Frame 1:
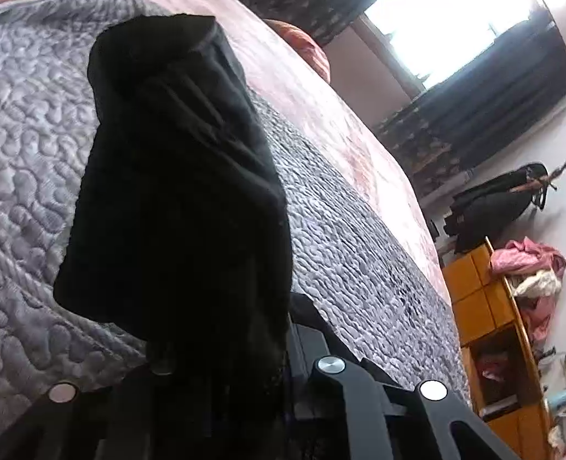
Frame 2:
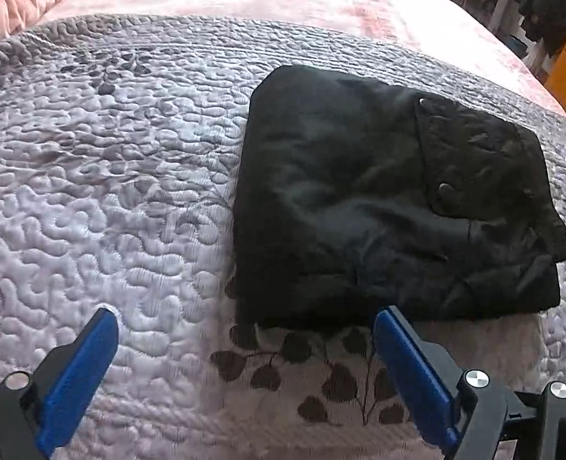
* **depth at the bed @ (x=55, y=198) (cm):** 27
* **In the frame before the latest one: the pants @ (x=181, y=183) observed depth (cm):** 7
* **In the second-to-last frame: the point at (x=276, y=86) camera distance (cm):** 88
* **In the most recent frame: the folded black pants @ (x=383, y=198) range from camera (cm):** 25
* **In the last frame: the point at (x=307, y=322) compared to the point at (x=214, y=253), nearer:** point at (x=307, y=322)
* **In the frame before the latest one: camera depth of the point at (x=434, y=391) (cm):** 7
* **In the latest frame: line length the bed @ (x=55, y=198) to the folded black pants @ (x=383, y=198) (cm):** 30
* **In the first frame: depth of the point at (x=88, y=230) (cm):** 7
